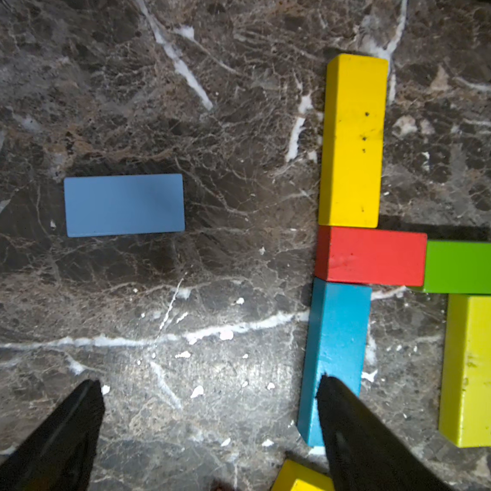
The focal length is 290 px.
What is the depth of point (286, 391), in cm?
17.7
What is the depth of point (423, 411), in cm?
18.8
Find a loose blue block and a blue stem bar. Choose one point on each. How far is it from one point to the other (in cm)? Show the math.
Loose blue block: at (124, 205), depth ≈ 14.9 cm
Blue stem bar: at (334, 342), depth ≈ 16.3 cm
Offset across the image ≈ 13.6 cm
Depth offset = 16.3 - 14.9 = 1.4 cm
Total distance = sqrt(offset across the image^2 + depth offset^2) = sqrt(13.6^2 + 1.4^2) = 13.7 cm
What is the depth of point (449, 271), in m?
0.170
